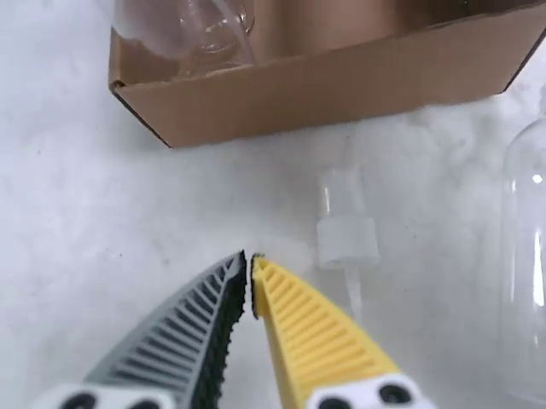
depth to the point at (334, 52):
141 mm
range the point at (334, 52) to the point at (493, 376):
131 mm
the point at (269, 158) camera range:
188 mm
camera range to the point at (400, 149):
178 mm
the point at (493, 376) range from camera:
140 mm
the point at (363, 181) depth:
175 mm
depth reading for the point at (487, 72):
159 mm
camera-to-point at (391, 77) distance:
157 mm
